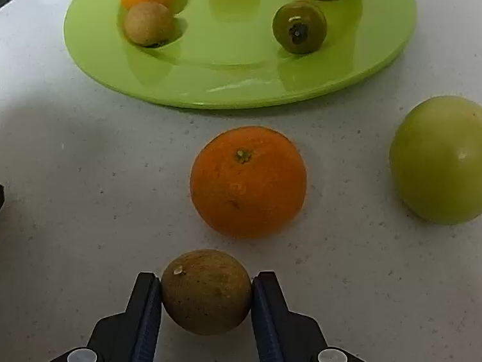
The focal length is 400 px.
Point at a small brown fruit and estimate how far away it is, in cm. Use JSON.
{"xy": [205, 287], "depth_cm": 10.9}
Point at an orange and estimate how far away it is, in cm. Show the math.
Position in the image: (248, 180)
Edges: (190, 182), (306, 182)
Size in the image = 306 - 190 = 116 px
Actual size ≈ 4.1 cm
Depth = focal length × actual size / size in the image = 400 × 4.1 / 116 = 14.1 cm
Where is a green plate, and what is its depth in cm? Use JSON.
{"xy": [223, 58], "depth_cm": 20.5}
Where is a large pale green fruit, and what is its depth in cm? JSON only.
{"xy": [447, 154], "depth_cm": 11.8}
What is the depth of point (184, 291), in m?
0.109
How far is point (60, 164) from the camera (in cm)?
18.7
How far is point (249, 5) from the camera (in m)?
0.233
